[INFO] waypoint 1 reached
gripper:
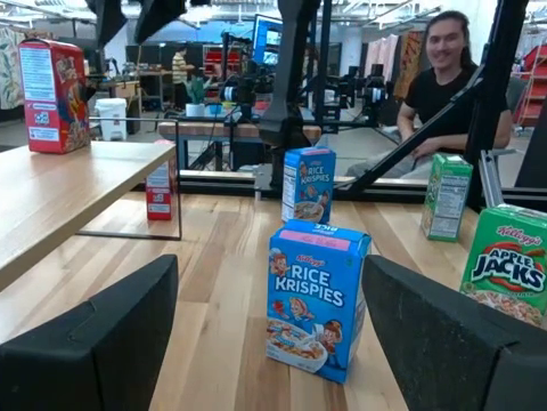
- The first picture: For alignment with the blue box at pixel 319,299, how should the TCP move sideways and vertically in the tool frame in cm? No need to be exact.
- 5 centimetres right, 11 centimetres down.
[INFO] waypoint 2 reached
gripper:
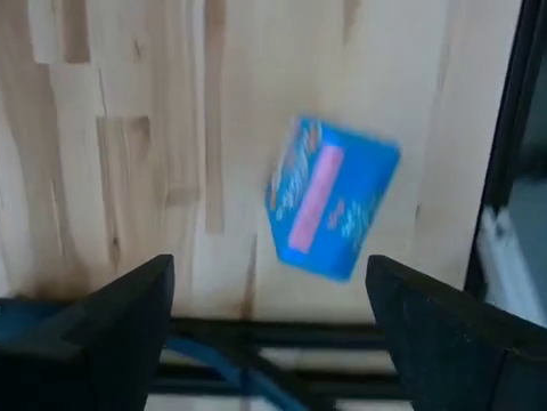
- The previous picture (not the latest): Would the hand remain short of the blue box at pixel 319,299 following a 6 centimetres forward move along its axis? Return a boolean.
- True
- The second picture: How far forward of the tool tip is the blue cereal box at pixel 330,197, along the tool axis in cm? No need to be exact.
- 7 centimetres.
